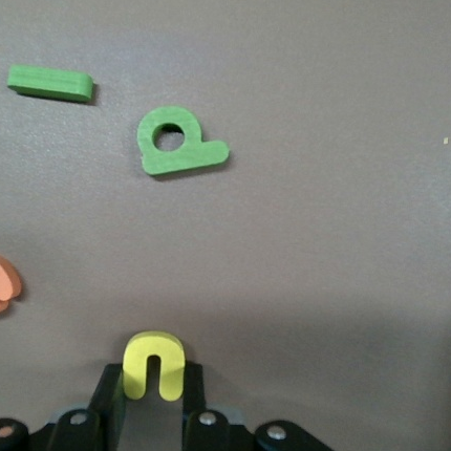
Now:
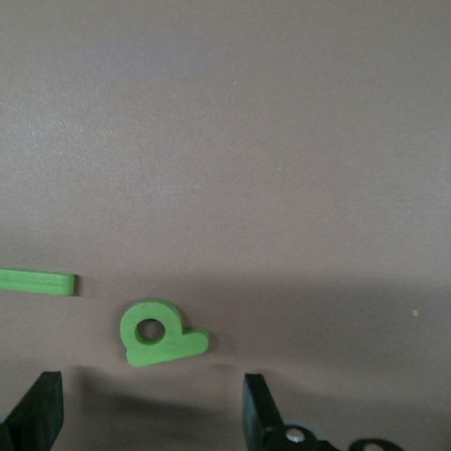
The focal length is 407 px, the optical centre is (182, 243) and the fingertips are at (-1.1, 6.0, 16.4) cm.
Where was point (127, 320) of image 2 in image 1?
[145, 124]
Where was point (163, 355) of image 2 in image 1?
[181, 163]
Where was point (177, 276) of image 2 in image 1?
[200, 87]
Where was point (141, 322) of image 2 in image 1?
[159, 126]
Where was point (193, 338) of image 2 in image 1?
[213, 145]
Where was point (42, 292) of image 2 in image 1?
[59, 91]
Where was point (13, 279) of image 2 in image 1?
[29, 75]
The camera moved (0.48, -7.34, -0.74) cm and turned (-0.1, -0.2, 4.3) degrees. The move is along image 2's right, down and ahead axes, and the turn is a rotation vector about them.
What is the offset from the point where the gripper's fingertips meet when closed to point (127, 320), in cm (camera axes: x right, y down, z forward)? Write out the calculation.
In image 1: (145, 124)
Lens distortion: small
With the camera's turn undone = (145, 124) rotated by (0.1, 0.2, -4.3) degrees = (138, 126)
Parallax in y = 126 - 320 = -194 px
Pixels from centre = 126 - 243 = -117 px
Depth = (focal length × move down - pixels from centre × move ahead) / parallax = (407 × (-7.34) - (-117) × (-0.74)) / (-194) = (-2987.38 - 86.58) / (-194) = -3073.96 / (-194) = 15.8 cm
Right of the camera = (x - centre x) × depth / focal length = (127 - 182) × 15.8 / 407 = -2.1 cm
Down from the camera = (y - centre y) × depth / focal length = (320 - 243) × 15.8 / 407 = 3.0 cm
From the fingertips = (right, down, depth) - fingertips = (-2.1, 3.0, 15.8) - (-1.1, 6.0, 16.4) = (-1.0, -3.0, -0.6) cm
Between the fingers? no
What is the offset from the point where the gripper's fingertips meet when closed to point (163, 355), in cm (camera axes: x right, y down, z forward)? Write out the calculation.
In image 1: (181, 163)
Lens distortion: small
With the camera's turn undone = (181, 163) rotated by (0.1, 0.2, -4.3) degrees = (176, 163)
Parallax in y = 163 - 355 = -192 px
Pixels from centre = 163 - 243 = -80 px
Depth = (focal length × move down - pixels from centre × move ahead) / parallax = (407 × (-7.34) - (-80) × (-0.74)) / (-192) = (-2987.38 - 59.2) / (-192) = -3046.58 / (-192) = 15.9 cm
Right of the camera = (x - centre x) × depth / focal length = (163 - 182) × 15.9 / 407 = -0.7 cm
Down from the camera = (y - centre y) × depth / focal length = (355 - 243) × 15.9 / 407 = 4.4 cm
From the fingertips = (right, down, depth) - fingertips = (-0.7, 4.4, 15.9) - (-1.1, 6.0, 16.4) = (0.4, -1.6, -0.5) cm
Between the fingers? maybe
